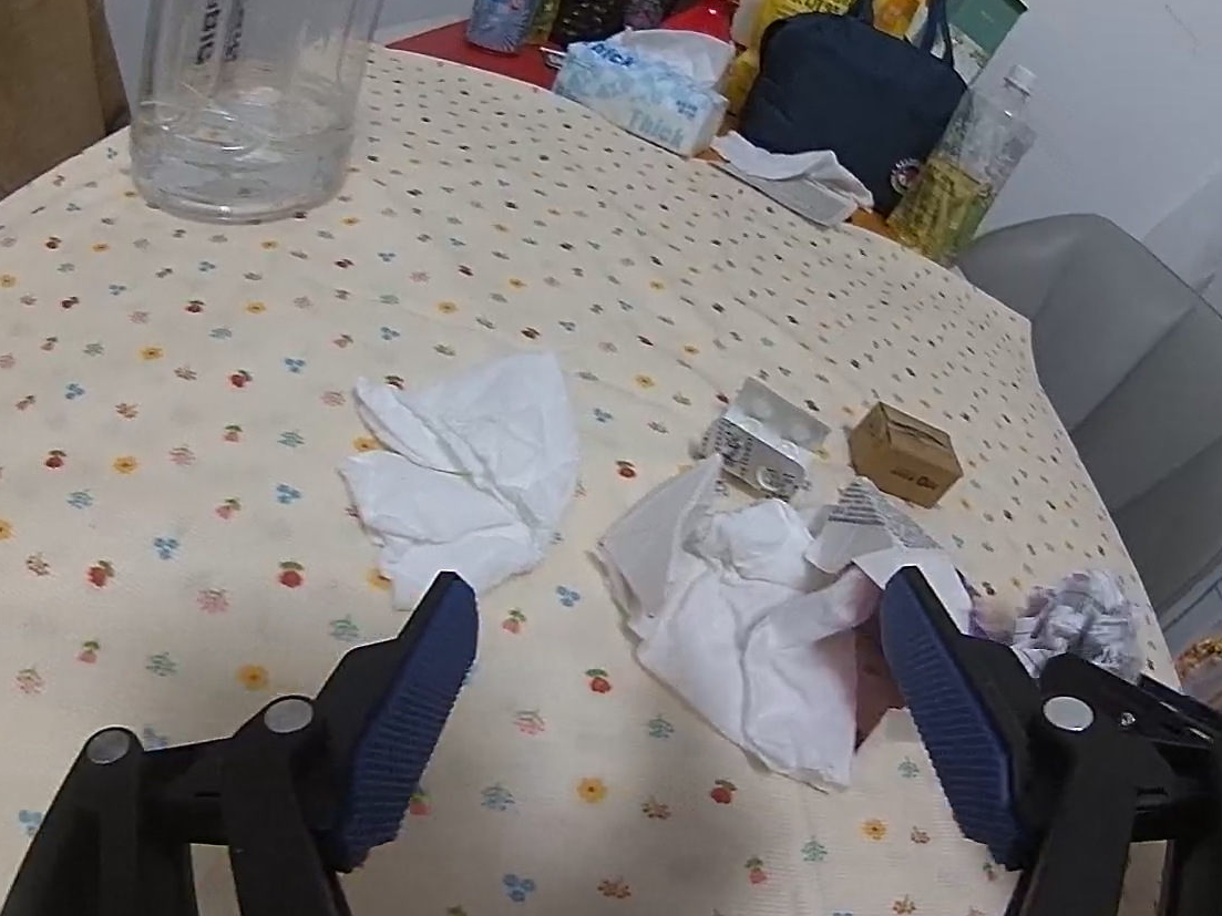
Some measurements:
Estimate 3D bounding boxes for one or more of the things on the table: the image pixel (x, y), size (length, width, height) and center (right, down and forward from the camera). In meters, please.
white crumpled tissue: [475, 479]; [0.075, 0.074, 0.020]; [-0.044, 0.004, 0.208] m

